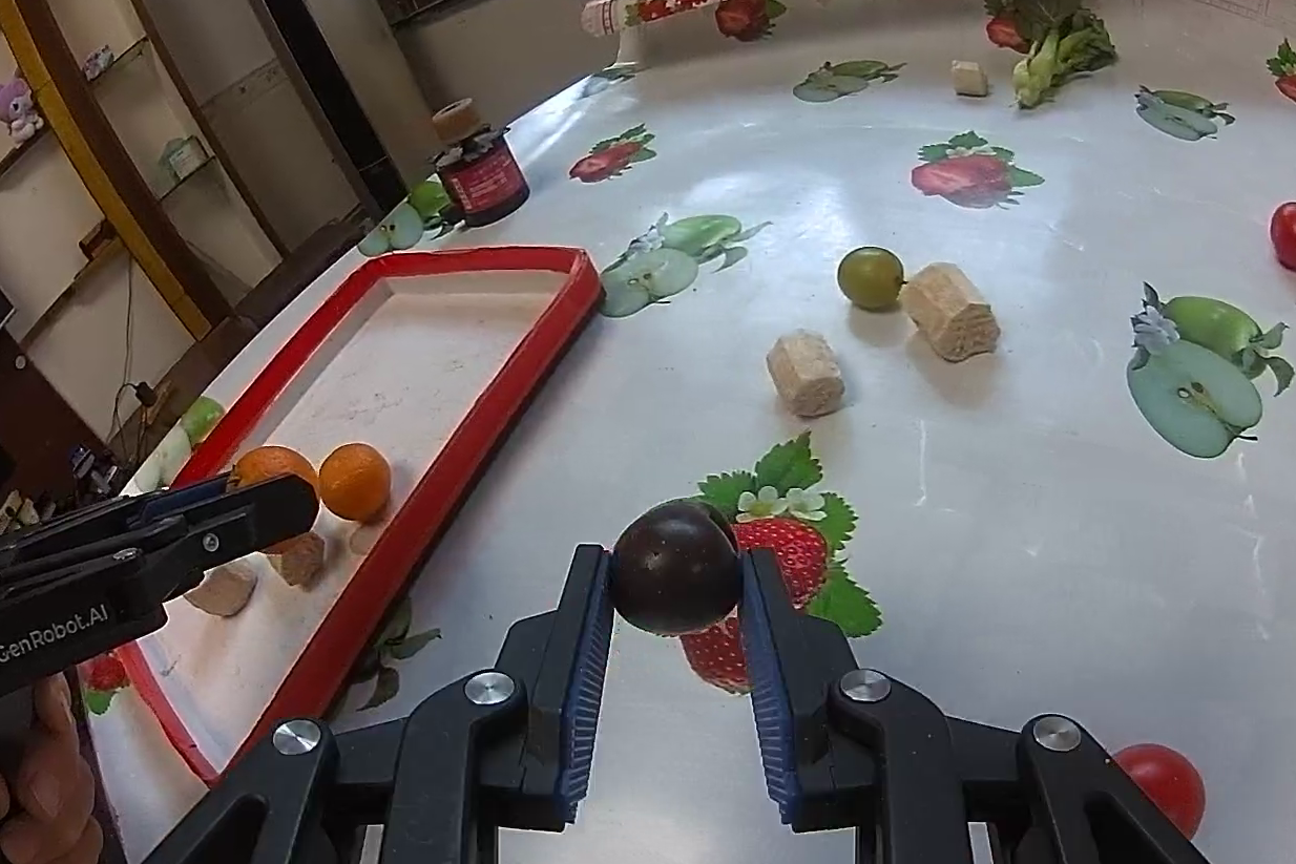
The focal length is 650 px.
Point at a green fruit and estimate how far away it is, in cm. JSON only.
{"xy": [872, 277], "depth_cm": 24.9}
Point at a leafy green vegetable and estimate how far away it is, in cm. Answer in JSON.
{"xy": [1059, 39], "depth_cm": 35.9}
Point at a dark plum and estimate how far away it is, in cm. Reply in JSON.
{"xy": [677, 566], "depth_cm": 11.1}
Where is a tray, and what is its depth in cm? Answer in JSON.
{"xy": [486, 401], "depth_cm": 25.8}
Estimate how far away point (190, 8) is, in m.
1.361
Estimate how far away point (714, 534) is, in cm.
11.6
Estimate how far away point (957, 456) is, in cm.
20.2
